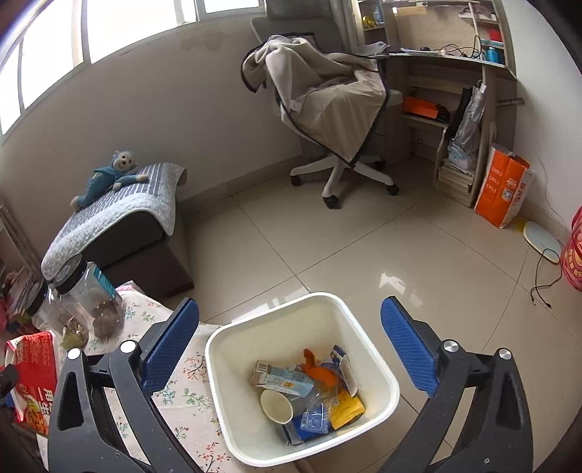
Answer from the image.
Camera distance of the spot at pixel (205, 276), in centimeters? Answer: 79.8 cm from the camera.
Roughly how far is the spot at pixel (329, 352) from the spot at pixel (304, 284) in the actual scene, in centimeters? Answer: About 30.4 cm, straight-line.
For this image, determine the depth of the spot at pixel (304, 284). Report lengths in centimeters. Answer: 70.4 cm or so.
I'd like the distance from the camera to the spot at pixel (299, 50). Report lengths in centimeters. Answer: The spot at pixel (299, 50) sits about 64.0 cm away.
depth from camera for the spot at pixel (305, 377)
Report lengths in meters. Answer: 0.380 m, roughly.
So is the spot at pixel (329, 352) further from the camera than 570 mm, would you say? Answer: no
